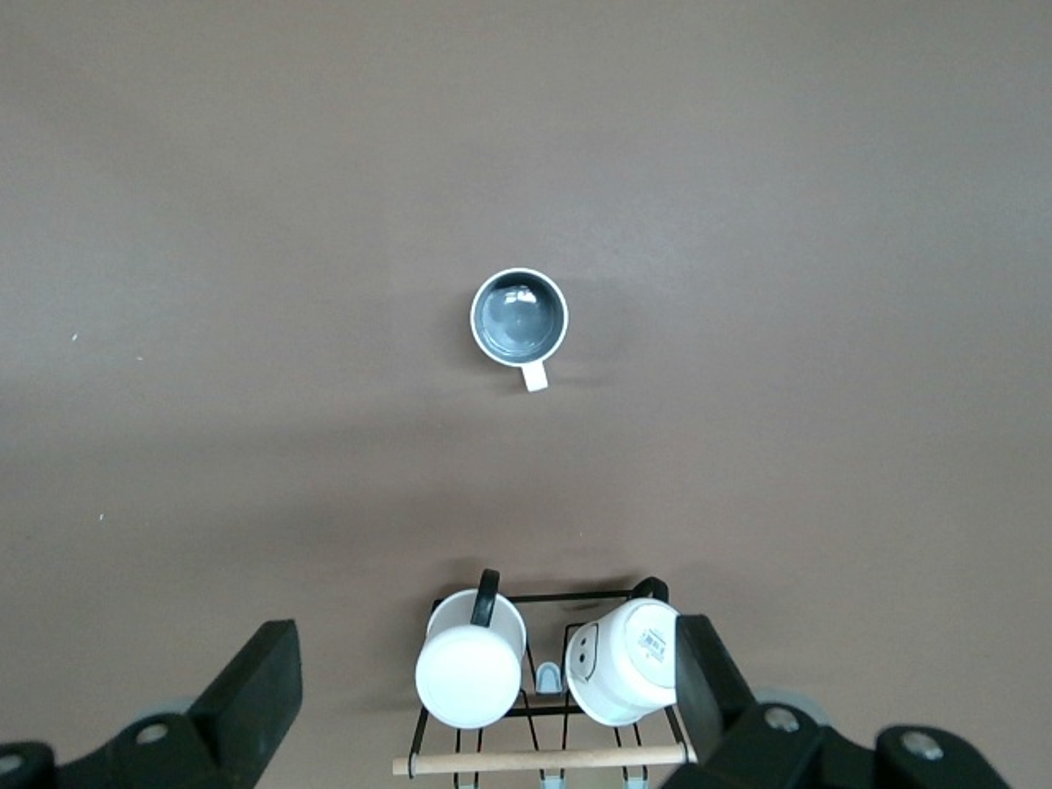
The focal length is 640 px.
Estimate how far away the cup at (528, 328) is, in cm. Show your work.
Real size ≈ 8.5 cm
Edge pixels: (471, 307), (560, 341)
Size in the image = √((560 - 471)² + (341 - 307)²) = 95 px
Distance = focal length × real size / size in the image = 640 × 8.5 / 95 = 57.3 cm
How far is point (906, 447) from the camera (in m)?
0.65
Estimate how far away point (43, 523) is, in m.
0.65
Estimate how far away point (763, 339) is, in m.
0.63
